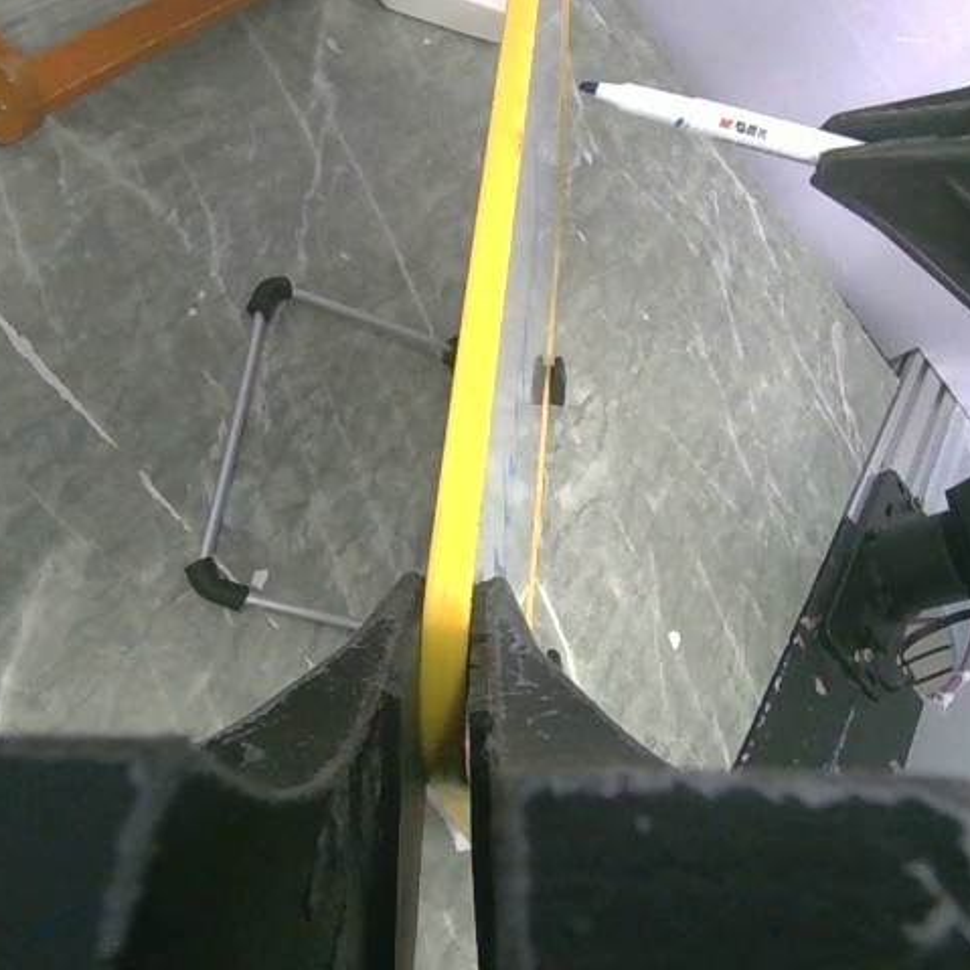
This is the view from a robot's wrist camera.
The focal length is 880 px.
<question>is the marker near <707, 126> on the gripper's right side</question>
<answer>Yes</answer>
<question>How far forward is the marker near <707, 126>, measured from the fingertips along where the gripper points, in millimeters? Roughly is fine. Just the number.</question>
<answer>167</answer>
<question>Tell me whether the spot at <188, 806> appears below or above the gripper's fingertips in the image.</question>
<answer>Below</answer>
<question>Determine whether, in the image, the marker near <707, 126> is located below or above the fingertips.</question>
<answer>Above</answer>
